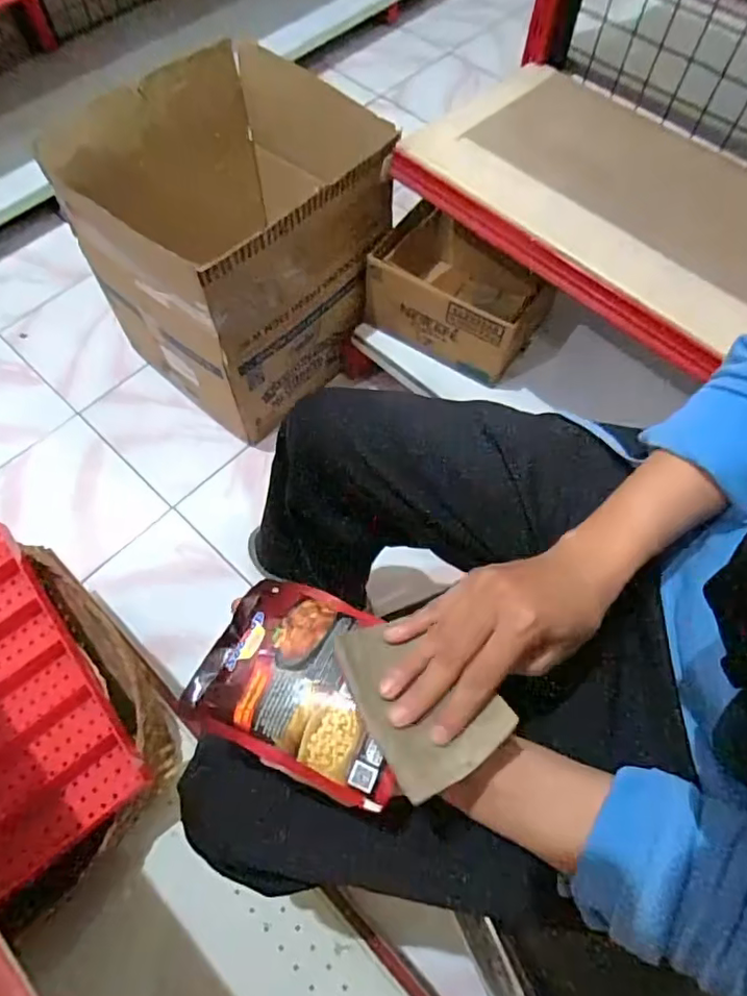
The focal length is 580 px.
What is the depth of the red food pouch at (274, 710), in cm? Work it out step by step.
Edge pixels: (185, 687), (396, 792)
Actual size ≈ 14.8 cm
Size in the image = √((396 - 185)² + (792 - 687)²) = 236 px
Distance from the camera = focal length × actual size / size in the image = 580 × 14.8 / 236 = 36.4 cm
